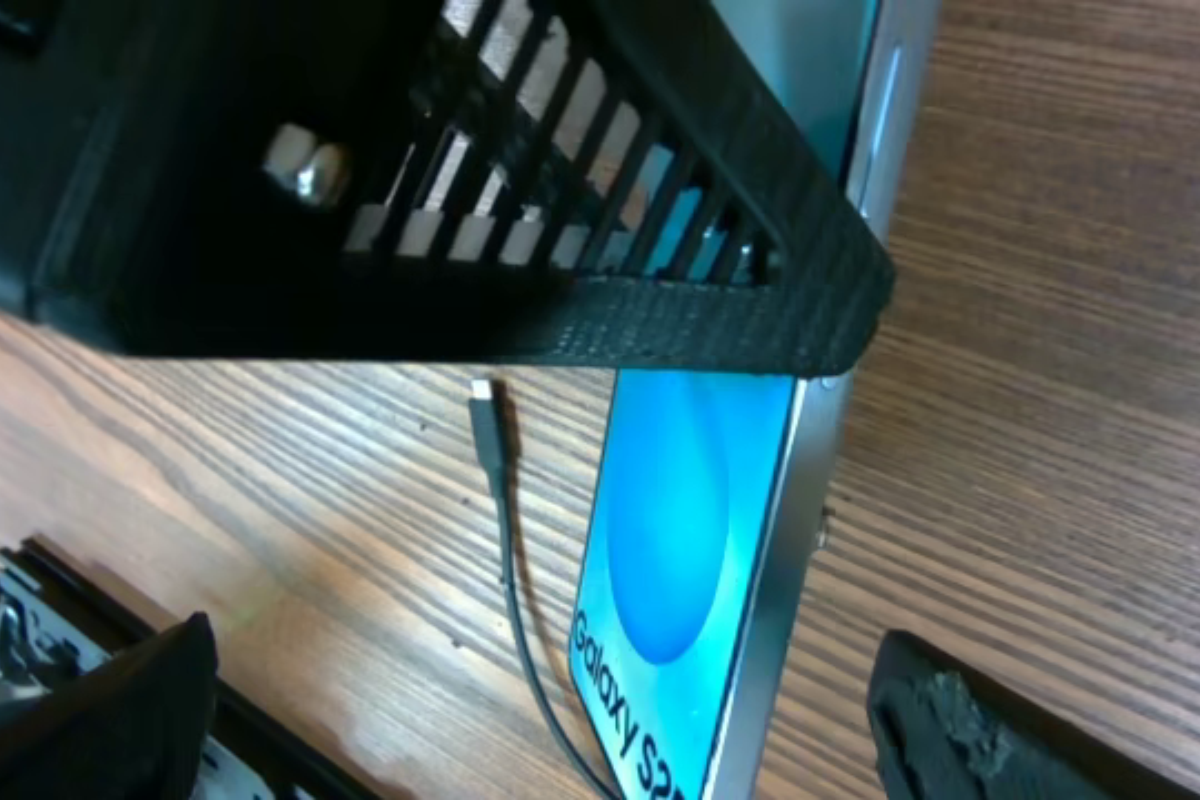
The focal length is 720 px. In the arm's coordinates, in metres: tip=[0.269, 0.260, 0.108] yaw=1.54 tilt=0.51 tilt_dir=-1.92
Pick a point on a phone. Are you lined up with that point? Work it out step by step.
Phone: pixel (712, 434)
Going straight down, the gripper lands at: (635, 555)
Error right in the image ≈ 0.013 m
Error up in the image ≈ 0.025 m
Image right, in the arm's axes = (cos(yaw), sin(yaw)) = (cos(1.54), sin(1.54)) = (0.031, 1.000)
Image up, in the arm's axes = (-sin(yaw), cos(yaw)) = (-1.000, 0.031)
Move = error right · image right + error up · image up = 0.013 · (0.031, 1.000) + 0.025 · (-1.000, 0.031) = (-0.025, 0.014) m
New position = tip + move = (0.269, 0.260) + (-0.025, 0.014) = (0.244, 0.274) m
Distance to move = √((-0.025)² + 0.014²) = 0.029 m
Lined up (within 0.02 m)? 0.029 ≥ 0.02, so no
